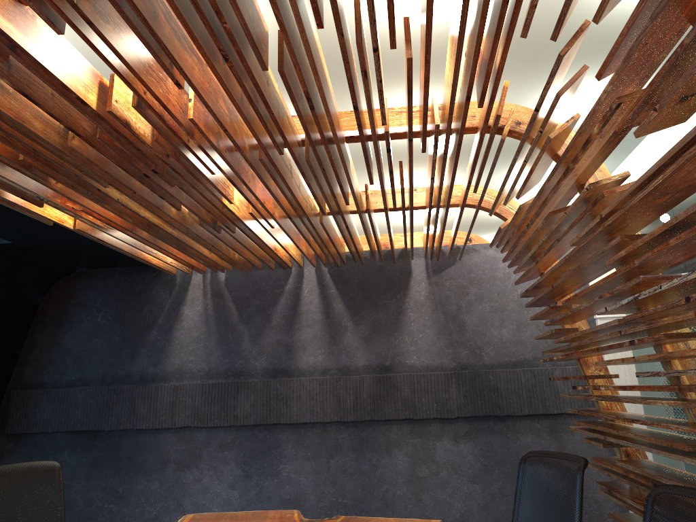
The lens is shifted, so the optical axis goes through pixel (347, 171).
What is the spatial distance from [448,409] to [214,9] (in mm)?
5249

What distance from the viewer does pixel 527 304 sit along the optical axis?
505 cm

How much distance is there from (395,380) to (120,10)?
5183 millimetres

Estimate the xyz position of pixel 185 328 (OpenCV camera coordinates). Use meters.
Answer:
(-1.83, 1.77, 6.74)

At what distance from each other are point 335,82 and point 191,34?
1841 millimetres

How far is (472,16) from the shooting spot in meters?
2.44

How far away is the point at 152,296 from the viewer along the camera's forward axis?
6.90m

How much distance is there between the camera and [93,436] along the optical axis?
254 inches

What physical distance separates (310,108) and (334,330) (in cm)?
417

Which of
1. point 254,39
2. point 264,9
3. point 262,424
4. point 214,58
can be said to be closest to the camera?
point 254,39

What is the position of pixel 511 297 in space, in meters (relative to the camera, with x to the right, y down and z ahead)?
(1.78, 1.37, 6.48)

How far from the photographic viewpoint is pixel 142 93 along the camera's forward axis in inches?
108

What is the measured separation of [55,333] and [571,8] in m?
6.73

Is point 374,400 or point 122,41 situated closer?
point 122,41

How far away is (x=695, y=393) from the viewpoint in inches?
120

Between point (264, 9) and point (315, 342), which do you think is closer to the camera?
point (264, 9)

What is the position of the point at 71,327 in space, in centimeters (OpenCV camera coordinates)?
(-319, 180, 688)

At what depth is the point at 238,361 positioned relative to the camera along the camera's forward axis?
6553 mm

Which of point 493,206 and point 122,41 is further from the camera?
point 493,206

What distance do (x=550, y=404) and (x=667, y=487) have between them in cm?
405

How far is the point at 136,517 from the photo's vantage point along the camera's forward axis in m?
6.13

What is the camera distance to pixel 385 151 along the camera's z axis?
17.2ft

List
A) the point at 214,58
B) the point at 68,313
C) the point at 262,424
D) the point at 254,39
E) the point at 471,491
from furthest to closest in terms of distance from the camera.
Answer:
the point at 68,313
the point at 262,424
the point at 471,491
the point at 214,58
the point at 254,39
